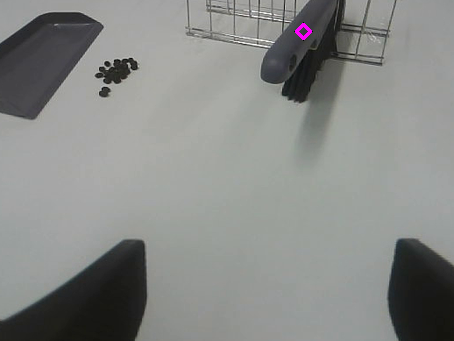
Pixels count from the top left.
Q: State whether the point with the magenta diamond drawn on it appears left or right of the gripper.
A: Going by the photo, right.
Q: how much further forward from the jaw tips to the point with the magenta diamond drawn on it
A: Around 375 mm forward.
